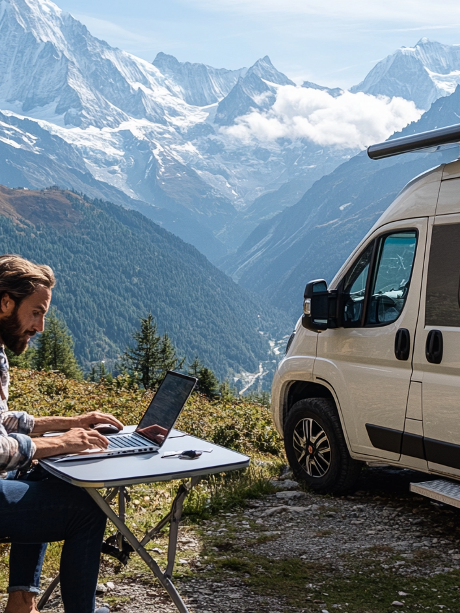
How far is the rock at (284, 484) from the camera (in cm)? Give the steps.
Edge pixels: (272, 485), (298, 483)
True span ≈ 27.0 cm
Span in the image = sqrt((298 - 272)^2 + (485 - 483)^2) = 26 px
Focal length ≈ 700 px
Depth = focal length * true span / span in the image = 700 * 27.0 / 26 = 726.9 cm
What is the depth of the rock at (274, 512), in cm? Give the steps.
Edge pixels: (260, 516), (293, 507)
True span ≈ 31.1 cm
Span in the image = sqrt((293 - 260)^2 + (516 - 507)^2) = 34 px
Depth = focal length * true span / span in the image = 700 * 31.1 / 34 = 640.3 cm
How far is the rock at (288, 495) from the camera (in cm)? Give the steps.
Edge pixels: (275, 495), (305, 494)
True span ≈ 29.5 cm
Span in the image = sqrt((305 - 275)^2 + (495 - 494)^2) = 30 px
Depth = focal length * true span / span in the image = 700 * 29.5 / 30 = 688.3 cm
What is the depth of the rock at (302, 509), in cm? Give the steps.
Edge pixels: (286, 507), (318, 508)
True span ≈ 29.8 cm
Span in the image = sqrt((318 - 286)^2 + (508 - 507)^2) = 32 px
Depth = focal length * true span / span in the image = 700 * 29.8 / 32 = 651.9 cm
